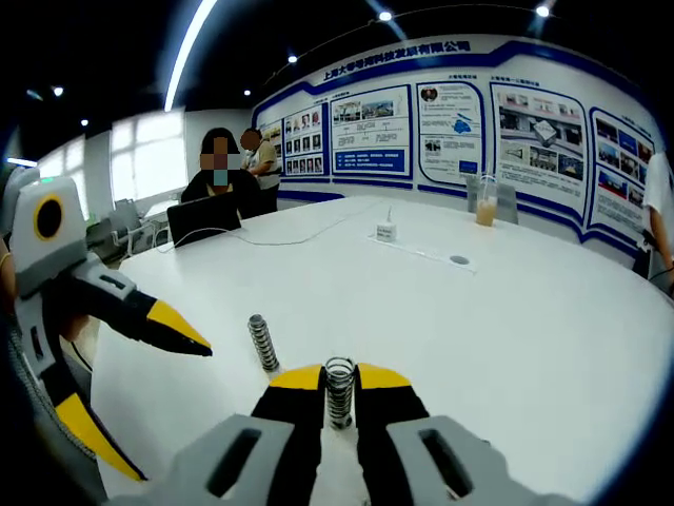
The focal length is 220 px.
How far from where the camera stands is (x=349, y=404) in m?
0.117

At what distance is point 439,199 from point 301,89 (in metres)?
2.691

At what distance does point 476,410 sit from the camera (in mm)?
122

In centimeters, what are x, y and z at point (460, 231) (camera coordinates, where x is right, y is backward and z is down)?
(34.5, -56.8, -8.4)

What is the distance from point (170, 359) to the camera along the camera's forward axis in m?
0.168

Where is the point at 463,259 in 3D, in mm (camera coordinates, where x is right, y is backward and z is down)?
(241, -387, -2)

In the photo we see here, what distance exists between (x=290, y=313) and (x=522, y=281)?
0.389m

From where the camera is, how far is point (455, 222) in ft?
2.162

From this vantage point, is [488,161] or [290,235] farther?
[488,161]

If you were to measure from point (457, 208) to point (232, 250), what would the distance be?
80.90 inches

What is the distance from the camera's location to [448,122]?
1609 millimetres

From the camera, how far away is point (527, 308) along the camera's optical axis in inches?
9.05

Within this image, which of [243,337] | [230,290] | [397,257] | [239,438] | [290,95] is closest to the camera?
[239,438]

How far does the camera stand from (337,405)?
0.113 metres

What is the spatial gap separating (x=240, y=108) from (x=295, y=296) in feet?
17.143

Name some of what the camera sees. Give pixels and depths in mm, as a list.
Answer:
- small steel coil spring [339,399]: 109 mm

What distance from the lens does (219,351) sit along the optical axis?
0.193 metres

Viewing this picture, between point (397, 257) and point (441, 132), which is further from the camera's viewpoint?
point (441, 132)
